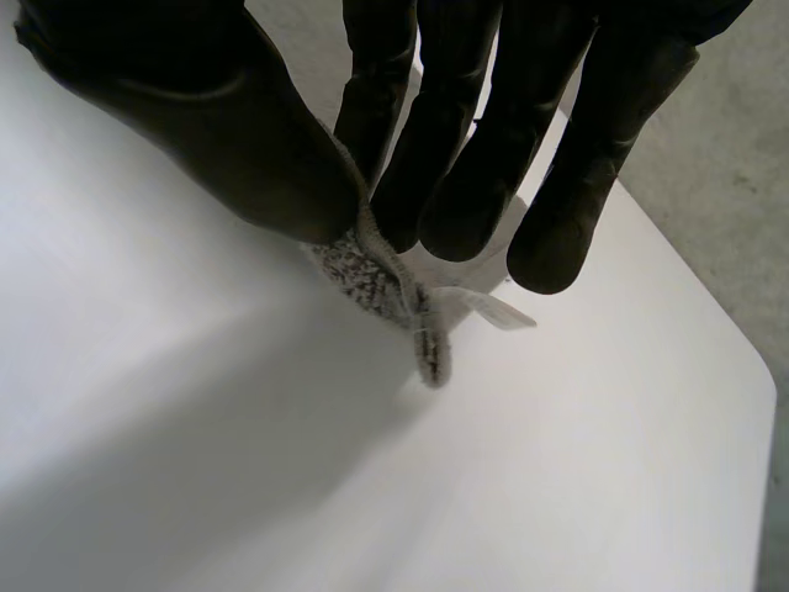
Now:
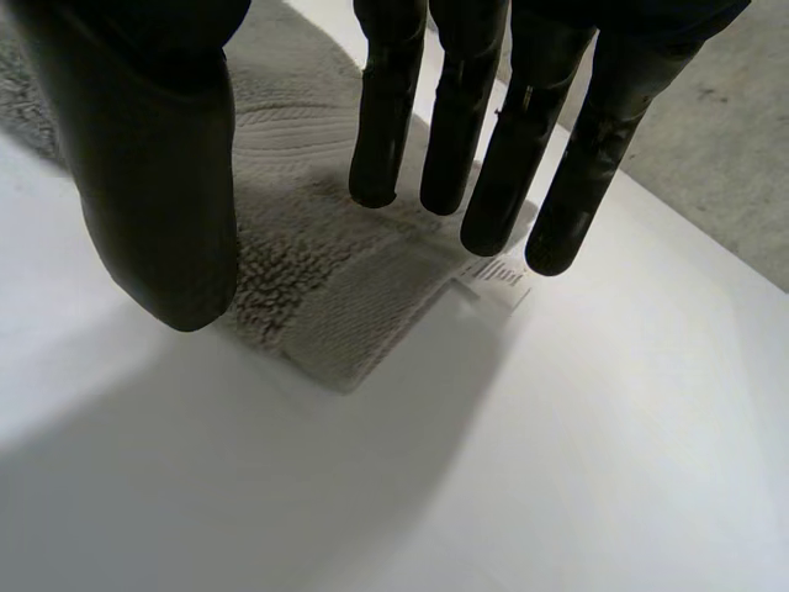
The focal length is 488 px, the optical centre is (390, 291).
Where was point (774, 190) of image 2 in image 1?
[775, 273]
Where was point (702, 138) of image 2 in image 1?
[727, 216]
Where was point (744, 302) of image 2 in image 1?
[708, 361]
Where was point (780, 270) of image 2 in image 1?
[763, 338]
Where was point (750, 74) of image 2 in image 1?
[779, 175]
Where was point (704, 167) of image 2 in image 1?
[723, 239]
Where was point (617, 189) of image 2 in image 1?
[640, 245]
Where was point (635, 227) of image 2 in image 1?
[640, 284]
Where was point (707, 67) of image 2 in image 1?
[746, 159]
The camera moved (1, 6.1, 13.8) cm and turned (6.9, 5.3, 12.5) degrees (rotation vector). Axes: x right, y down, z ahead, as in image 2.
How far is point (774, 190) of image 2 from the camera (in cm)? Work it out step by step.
In image 1: (775, 273)
Lens distortion: small
Corrected for the turn = (775, 273) rotated by (-6.9, -5.3, -12.5) degrees = (699, 258)
Parallax in x = 699 - 774 = -75 px
Pixels from centre = 699 - 390 = 309 px
Depth = (focal length * move right - pixels from centre * move ahead) / parallax = (488 * 1 - 309 * 13.8) / (-75) = (488 - 4264.2) / (-75) = -3776.2 / (-75) = 50.3 cm
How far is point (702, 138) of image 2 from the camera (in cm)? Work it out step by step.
In image 1: (727, 216)
Lens distortion: small
Corrected for the turn = (727, 216) rotated by (-6.9, -5.3, -12.5) degrees = (643, 216)
Parallax in y = 216 - 138 = 78 px
Pixels from centre = 216 - 291 = -75 px
Depth = (focal length * move down - pixels from centre * move ahead) / parallax = (488 * 6.1 - (-75) * 13.8) / 78 = (2976.8 - (-1035)) / 78 = 4011.8 / 78 = 51.4 cm
